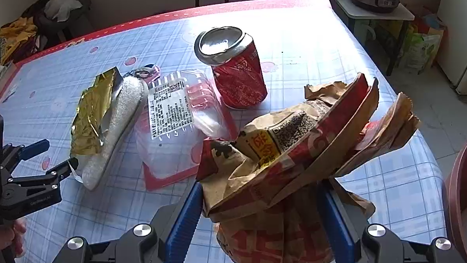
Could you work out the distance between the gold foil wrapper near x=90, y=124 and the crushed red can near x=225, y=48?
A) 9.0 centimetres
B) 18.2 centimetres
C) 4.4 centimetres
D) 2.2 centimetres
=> B
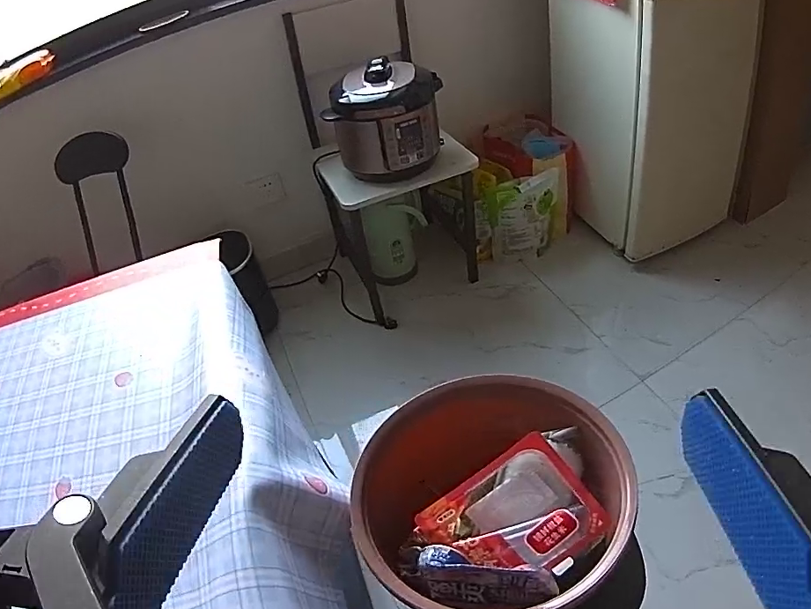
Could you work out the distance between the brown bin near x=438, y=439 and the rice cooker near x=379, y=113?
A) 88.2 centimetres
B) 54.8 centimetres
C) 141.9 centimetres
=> A
